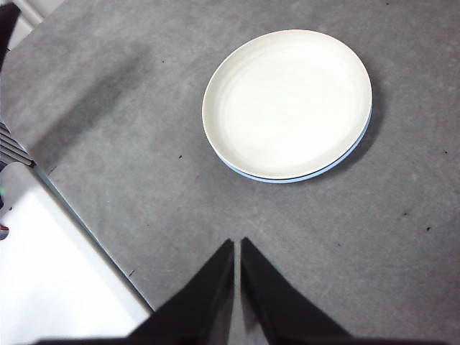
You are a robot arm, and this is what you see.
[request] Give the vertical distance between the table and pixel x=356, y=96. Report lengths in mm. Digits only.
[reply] 21
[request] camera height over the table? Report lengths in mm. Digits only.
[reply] 357
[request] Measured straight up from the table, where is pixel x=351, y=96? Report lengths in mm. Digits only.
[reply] 18
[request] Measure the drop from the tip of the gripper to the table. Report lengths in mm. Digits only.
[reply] 237
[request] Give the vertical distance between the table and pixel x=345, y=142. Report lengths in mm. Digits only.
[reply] 16
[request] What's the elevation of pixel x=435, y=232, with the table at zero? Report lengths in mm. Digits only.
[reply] 0
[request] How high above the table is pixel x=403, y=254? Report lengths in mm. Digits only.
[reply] 0
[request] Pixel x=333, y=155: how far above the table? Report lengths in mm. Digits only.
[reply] 16
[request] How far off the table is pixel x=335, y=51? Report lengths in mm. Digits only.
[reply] 29
